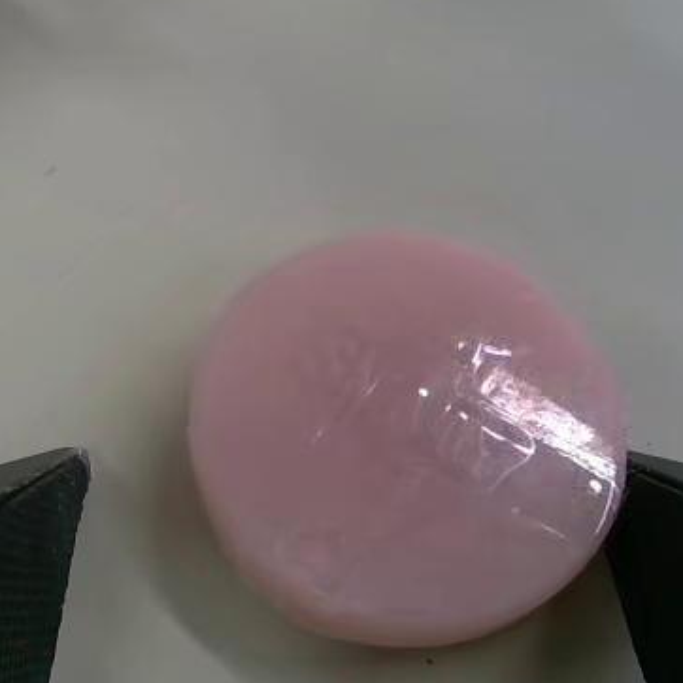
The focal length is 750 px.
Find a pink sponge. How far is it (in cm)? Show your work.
Pixel: (410, 438)
Edge pixels: (189, 439), (623, 439)
Apparent size = 623 - 189 = 434 px
Real size ~ 5.0 cm
Distance from the camera = focal length * real size / apparent size = 750 * 5.0 / 434 = 8.6 cm
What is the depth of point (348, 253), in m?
0.09
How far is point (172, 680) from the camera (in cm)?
9.4
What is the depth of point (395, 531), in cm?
8.4
